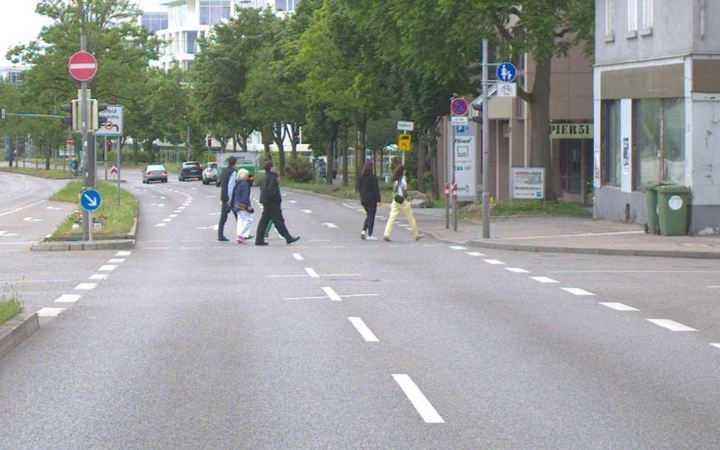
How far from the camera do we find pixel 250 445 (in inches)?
476

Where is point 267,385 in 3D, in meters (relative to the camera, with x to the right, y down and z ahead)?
(-0.65, 1.12, 15.33)

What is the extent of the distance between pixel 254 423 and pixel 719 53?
3211 centimetres

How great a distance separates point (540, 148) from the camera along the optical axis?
7860 centimetres

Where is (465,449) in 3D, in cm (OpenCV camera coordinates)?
(58, 123, 1210)

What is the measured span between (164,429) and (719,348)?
7732 millimetres

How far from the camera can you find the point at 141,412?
1350 cm

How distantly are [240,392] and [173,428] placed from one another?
2032 mm

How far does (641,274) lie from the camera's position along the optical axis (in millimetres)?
32089

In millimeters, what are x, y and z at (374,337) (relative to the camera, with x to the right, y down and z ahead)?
(123, 996, 19503)

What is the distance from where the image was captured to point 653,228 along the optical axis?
46989mm

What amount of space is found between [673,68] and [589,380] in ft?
106

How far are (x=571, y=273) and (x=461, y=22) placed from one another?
2883 cm

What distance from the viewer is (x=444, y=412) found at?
542 inches

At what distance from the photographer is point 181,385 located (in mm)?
15135

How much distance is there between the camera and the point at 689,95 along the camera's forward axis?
4625 centimetres

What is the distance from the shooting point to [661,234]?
44.0 m
